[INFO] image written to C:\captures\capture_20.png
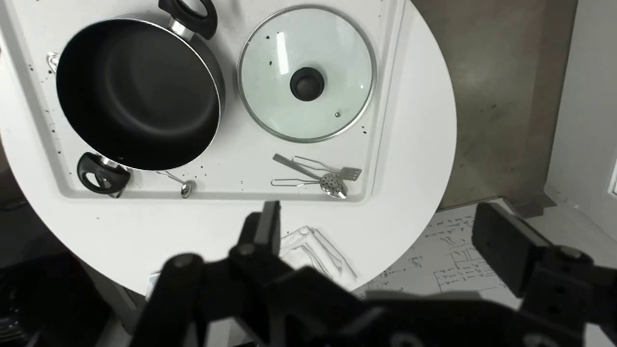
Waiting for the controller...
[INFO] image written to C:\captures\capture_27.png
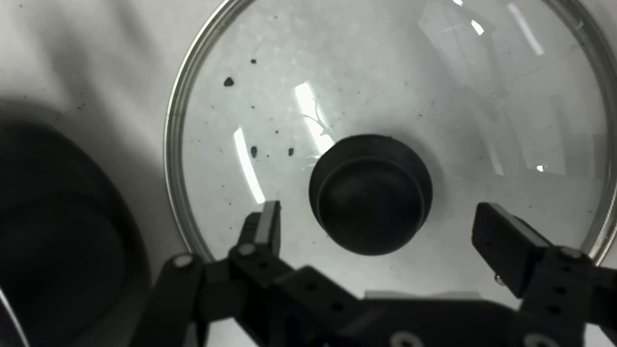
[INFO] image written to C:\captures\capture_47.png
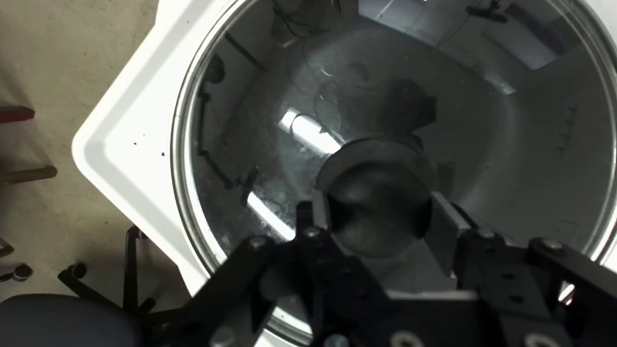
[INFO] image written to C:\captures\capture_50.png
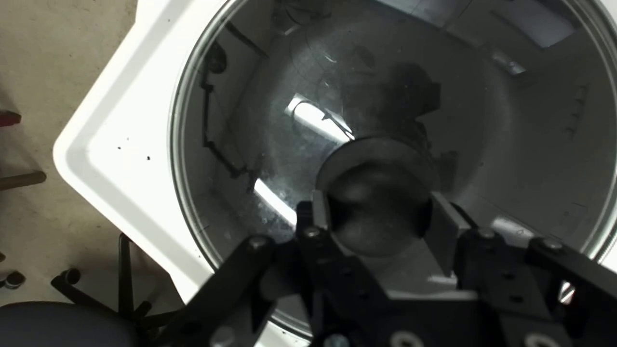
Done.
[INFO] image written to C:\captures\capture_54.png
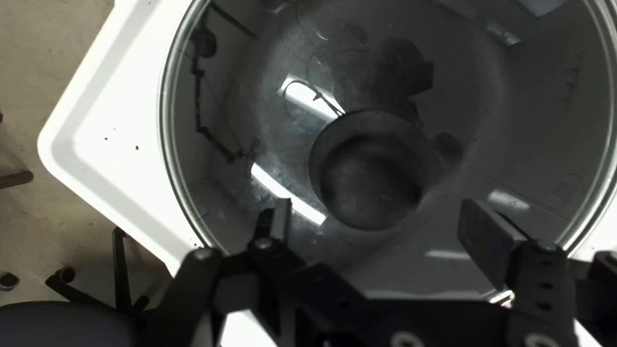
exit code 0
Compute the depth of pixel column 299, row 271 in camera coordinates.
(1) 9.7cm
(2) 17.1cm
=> 1
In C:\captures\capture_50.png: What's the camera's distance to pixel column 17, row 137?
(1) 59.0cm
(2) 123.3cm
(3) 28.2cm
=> 2
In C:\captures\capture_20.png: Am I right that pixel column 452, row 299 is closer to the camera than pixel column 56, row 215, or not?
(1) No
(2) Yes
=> 2
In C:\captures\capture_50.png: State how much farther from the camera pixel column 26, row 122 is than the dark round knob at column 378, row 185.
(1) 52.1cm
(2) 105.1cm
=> 2
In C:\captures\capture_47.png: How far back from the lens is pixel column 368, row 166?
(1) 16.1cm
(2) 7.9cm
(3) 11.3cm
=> 1
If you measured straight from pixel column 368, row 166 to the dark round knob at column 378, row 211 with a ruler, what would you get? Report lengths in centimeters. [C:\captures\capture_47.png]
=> 2.1cm
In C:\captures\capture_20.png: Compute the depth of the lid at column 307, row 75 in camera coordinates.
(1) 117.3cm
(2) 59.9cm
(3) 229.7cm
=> 2
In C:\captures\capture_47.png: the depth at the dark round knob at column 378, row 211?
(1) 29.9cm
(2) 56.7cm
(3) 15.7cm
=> 3
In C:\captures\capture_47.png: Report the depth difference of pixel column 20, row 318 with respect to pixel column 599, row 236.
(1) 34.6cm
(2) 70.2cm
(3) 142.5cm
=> 2
